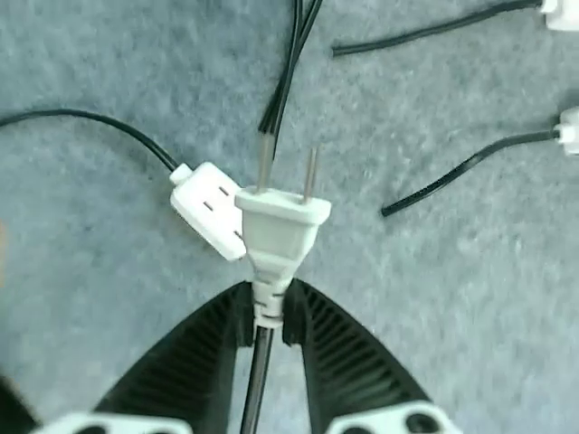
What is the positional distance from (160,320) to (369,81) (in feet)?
0.600

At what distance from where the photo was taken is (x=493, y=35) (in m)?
0.247

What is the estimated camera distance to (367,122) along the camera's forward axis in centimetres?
24.0

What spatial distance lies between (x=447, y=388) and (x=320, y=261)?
11.5 centimetres

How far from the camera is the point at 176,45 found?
0.731 feet

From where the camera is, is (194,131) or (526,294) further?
(526,294)

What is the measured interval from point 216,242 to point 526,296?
19.9 cm

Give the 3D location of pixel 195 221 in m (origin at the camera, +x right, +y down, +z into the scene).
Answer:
(-0.054, 0.002, 0.210)

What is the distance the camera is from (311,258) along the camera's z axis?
24.1 cm

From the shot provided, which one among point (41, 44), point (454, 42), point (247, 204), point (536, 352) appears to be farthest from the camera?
point (536, 352)

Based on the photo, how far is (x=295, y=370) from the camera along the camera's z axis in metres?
0.244

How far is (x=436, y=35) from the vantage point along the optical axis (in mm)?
242

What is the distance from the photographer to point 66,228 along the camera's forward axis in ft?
0.728

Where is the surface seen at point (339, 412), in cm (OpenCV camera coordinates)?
(0.8, 3.8, 8.0)

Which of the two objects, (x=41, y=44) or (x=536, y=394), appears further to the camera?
(x=536, y=394)

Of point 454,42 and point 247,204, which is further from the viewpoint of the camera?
point 454,42

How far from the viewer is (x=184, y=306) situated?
234 mm

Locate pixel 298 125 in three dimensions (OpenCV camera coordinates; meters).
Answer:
(-0.001, -0.053, 0.235)

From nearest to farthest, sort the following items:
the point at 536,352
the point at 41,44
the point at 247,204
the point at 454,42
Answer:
the point at 247,204 < the point at 41,44 < the point at 454,42 < the point at 536,352

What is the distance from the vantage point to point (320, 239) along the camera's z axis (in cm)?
24.1

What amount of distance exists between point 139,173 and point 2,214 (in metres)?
0.074

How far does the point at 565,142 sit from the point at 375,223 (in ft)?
0.418
